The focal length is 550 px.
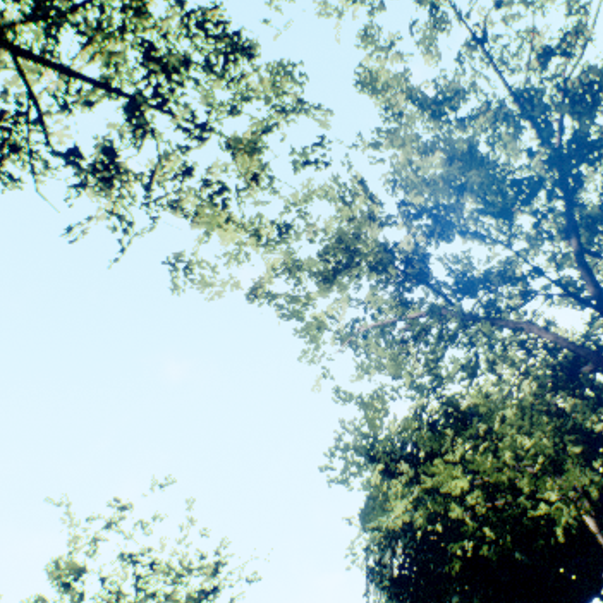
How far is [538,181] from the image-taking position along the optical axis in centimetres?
1915

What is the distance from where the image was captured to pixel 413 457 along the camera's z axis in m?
44.8

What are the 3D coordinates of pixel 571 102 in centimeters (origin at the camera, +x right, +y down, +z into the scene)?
(937, -691, 1750)

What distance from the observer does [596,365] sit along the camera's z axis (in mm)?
16857

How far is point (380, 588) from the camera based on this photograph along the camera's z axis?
128 ft

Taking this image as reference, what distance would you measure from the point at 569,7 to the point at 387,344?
14.7 m

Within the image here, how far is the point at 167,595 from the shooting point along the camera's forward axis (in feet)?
139

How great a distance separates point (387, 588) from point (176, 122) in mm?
39580

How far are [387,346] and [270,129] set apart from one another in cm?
953

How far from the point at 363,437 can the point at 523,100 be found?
3225 cm

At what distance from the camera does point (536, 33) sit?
19491mm

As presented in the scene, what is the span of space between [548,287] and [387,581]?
2846cm

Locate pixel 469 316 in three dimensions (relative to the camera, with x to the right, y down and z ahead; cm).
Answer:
(646, 57, 1990)

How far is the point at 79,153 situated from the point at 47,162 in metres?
1.27

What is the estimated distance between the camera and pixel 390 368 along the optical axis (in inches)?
800

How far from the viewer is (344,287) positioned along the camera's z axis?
16080 millimetres

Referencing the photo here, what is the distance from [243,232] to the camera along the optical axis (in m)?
18.5

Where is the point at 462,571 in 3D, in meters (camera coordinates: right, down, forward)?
(12.30, 20.12, 39.77)
